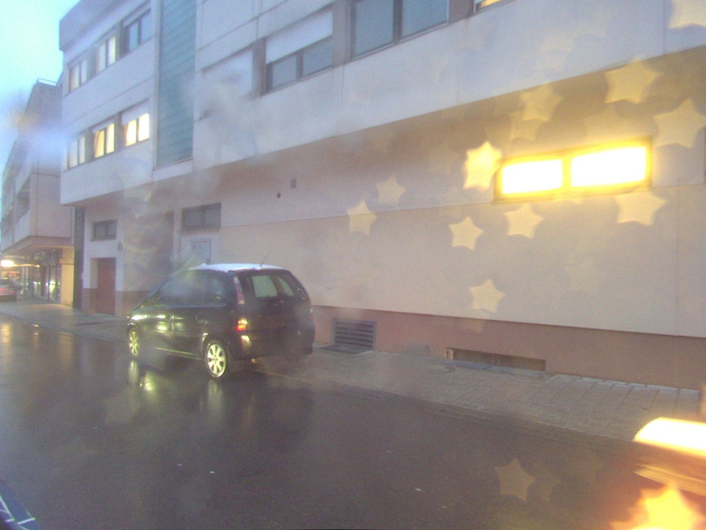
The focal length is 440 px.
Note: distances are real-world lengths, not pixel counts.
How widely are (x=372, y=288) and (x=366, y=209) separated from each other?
4.97 ft

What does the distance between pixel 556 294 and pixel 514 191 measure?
5.39 ft

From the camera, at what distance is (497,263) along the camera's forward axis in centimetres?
707

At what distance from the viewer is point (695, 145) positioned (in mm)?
5592

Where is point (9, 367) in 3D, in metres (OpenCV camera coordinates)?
(-5.74, 1.67, 7.18)

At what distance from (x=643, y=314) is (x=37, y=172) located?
2546 cm

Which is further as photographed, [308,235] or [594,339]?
[308,235]

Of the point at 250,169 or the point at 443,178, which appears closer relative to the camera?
the point at 443,178

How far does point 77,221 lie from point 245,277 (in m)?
19.2

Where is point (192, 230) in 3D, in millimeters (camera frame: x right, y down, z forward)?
(-4762, -980, 12877)

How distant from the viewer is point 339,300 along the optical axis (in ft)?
29.8

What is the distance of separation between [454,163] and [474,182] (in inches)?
19.7

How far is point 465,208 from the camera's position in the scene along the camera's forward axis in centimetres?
742

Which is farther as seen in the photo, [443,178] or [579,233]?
[443,178]

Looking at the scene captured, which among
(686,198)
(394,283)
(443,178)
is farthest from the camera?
(394,283)

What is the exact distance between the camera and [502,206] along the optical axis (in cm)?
703

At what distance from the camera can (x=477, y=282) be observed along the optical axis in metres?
7.27

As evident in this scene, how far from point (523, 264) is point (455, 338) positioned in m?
1.65

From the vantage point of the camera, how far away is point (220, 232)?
38.4 feet

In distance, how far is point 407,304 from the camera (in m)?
8.08

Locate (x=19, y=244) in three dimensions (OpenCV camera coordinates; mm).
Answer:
(-20671, -1201, 26663)

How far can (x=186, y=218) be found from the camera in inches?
520

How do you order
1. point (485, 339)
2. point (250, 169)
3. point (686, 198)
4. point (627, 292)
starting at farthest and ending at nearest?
point (250, 169)
point (485, 339)
point (627, 292)
point (686, 198)
